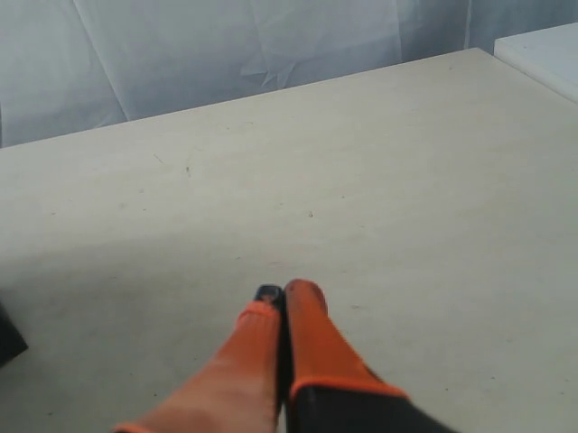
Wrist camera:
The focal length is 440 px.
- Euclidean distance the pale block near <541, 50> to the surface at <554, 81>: 3in
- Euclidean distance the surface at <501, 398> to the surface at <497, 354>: 1in
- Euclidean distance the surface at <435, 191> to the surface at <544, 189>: 3in
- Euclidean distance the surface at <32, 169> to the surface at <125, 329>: 13in
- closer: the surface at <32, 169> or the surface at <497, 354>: The surface at <497, 354>
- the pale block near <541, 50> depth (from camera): 23in
